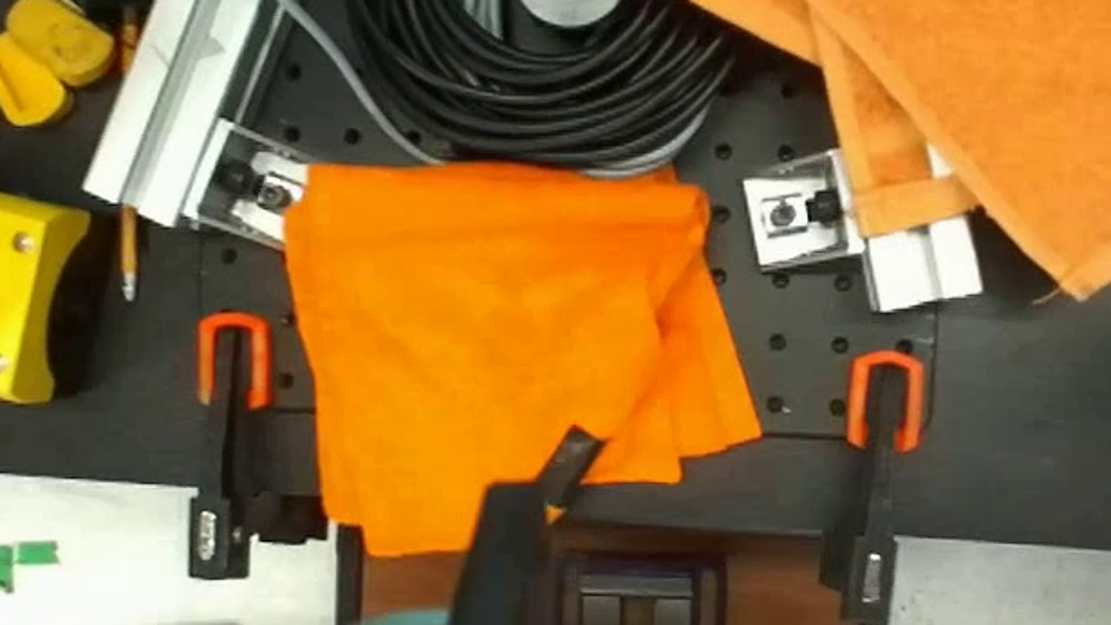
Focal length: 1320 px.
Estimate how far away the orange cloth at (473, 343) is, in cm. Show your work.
True size ≈ 16.5 cm
Opposite edges: (313, 369), (720, 305)
Apparent size = √((720 - 313)² + (369 - 305)²) = 412 px
Depth = focal length · true size / apparent size = 1320 · 16.5 / 412 = 52.9 cm
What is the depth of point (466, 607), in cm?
12.6
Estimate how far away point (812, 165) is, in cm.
50.3
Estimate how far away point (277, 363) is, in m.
0.554
